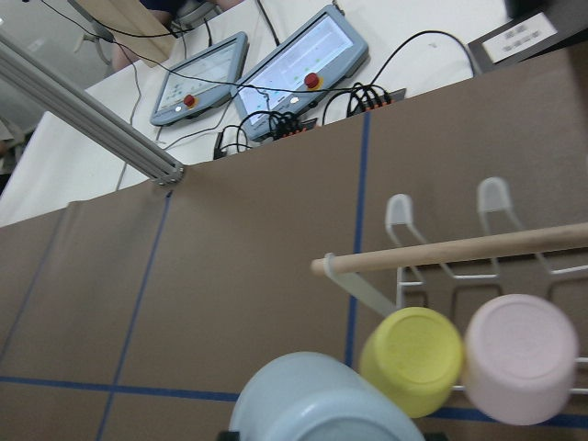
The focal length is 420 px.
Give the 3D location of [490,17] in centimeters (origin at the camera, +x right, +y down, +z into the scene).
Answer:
(32.7, -33.7, 71.0)

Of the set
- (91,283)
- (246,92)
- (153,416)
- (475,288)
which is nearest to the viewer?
(475,288)

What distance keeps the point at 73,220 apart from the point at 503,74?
0.91 meters

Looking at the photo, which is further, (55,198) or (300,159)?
(55,198)

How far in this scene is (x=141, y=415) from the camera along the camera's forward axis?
0.59 metres

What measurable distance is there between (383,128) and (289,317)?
11.34 inches

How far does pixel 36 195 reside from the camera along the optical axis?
4.743 feet

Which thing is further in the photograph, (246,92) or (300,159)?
(246,92)

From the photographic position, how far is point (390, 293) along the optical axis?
0.47 metres

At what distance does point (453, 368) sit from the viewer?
0.874 feet

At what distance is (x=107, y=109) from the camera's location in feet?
2.22

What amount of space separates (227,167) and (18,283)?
622 mm

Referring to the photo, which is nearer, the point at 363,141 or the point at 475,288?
the point at 475,288

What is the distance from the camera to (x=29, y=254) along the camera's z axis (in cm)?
102.4

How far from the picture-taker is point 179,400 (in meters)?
0.57

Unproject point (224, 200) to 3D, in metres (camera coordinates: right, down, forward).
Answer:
(-0.118, -0.031, 0.710)

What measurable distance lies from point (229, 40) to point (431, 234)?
87.7 cm

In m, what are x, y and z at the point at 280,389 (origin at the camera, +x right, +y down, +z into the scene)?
(-0.005, 0.063, 0.158)

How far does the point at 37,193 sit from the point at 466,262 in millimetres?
1468

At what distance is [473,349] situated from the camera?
252mm

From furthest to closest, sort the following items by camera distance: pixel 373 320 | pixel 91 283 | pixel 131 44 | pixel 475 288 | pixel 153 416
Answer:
pixel 131 44 > pixel 91 283 > pixel 153 416 > pixel 373 320 > pixel 475 288

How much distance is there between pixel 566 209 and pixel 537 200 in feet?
0.09

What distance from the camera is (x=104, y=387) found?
66.2 cm
